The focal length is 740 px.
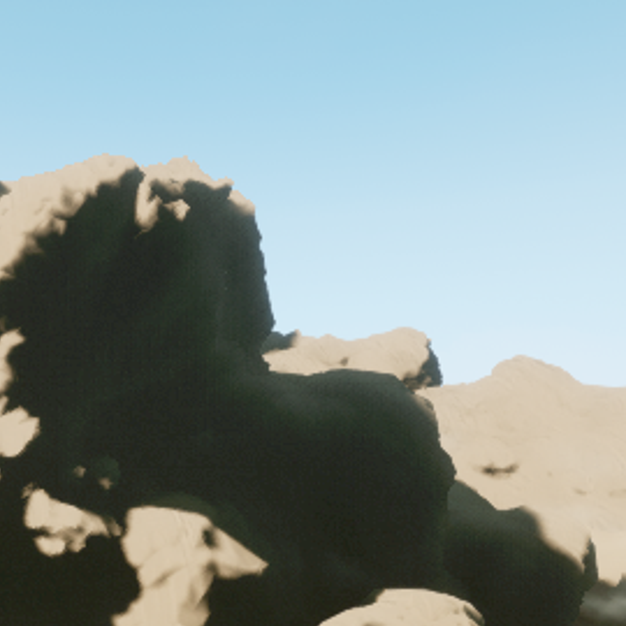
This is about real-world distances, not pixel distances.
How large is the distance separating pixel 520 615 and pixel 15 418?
48.1 m

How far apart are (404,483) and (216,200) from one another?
28746 millimetres

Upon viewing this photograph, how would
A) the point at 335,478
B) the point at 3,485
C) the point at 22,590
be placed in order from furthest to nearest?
the point at 335,478
the point at 3,485
the point at 22,590

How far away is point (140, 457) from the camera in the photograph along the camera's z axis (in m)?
54.0

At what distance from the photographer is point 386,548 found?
5961 cm

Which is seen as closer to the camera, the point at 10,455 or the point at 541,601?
the point at 10,455

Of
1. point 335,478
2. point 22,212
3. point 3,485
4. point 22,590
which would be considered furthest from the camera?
point 335,478

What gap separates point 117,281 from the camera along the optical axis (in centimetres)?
5096

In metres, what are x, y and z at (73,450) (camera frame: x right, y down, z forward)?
(-16.63, 9.57, 49.00)

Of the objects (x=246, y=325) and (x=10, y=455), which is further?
(x=246, y=325)

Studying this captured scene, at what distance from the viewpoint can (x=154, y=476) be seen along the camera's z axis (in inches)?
2072

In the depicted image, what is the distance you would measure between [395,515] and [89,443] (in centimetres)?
2594

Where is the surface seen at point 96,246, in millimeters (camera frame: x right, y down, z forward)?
(-15568, -4494, 52663)

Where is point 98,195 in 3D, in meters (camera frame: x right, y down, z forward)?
(-14.86, -7.78, 51.25)

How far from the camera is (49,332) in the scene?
48.9m

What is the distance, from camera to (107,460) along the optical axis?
163ft

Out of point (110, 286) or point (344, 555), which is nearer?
point (110, 286)

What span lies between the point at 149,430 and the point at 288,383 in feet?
56.9

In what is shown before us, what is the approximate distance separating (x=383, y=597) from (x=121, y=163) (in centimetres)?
3638

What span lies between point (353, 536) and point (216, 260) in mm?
25489

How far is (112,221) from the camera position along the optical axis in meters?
52.9

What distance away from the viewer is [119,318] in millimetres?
52171

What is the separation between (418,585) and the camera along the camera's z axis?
207ft
